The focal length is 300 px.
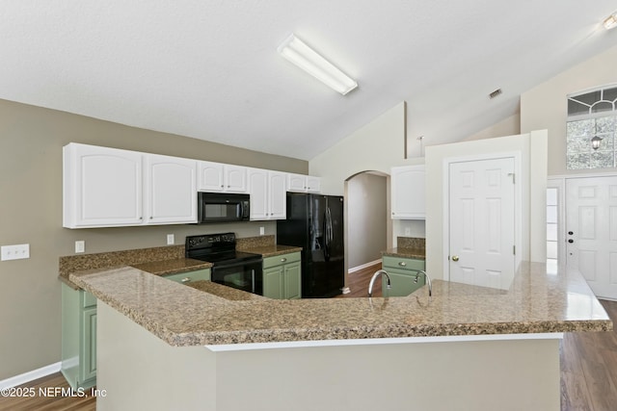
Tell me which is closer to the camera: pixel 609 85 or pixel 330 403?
pixel 330 403

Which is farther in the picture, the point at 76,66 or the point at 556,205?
the point at 556,205

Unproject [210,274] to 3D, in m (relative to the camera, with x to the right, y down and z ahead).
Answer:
(-1.05, 0.74, 3.21)

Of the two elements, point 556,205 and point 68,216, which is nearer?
point 68,216

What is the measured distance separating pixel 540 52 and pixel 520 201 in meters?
2.28

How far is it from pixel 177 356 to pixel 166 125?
286 centimetres

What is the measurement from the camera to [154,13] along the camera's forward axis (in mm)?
2041

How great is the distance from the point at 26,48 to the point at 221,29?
1.31 m

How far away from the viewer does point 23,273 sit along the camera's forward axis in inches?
97.5

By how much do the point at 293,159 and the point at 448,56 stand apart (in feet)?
8.83

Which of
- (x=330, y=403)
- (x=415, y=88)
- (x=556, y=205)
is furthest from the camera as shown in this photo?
(x=556, y=205)

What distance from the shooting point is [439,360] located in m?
0.98

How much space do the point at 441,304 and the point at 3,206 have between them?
3190mm

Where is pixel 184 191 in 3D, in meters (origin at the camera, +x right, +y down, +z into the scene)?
(-1.32, -0.15, 3.19)

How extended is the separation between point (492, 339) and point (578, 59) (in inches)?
217

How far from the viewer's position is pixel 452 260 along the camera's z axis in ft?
10.7

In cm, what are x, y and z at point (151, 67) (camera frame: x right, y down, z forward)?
(-129, -114, 247)

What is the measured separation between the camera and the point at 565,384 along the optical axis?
2445 mm

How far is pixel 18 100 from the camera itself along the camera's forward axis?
243 cm

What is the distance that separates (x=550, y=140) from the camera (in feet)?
15.9

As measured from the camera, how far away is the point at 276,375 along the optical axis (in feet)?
3.11

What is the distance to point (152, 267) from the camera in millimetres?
3014

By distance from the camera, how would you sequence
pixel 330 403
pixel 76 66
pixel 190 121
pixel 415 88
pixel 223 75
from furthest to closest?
pixel 415 88, pixel 190 121, pixel 223 75, pixel 76 66, pixel 330 403
